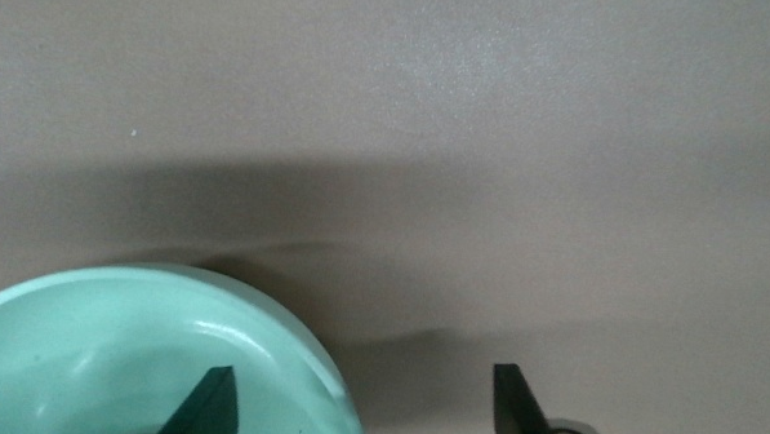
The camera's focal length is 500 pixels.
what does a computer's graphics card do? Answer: it handles drawing the images and video that show up on the screen.
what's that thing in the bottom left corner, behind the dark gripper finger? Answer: it's a shiny mint green bowl.
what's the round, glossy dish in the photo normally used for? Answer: holding food
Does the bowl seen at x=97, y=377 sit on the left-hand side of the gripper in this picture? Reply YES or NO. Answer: YES.
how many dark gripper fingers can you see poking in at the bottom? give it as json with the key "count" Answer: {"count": 2}
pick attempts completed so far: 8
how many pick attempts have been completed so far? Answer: 8 pick attempts
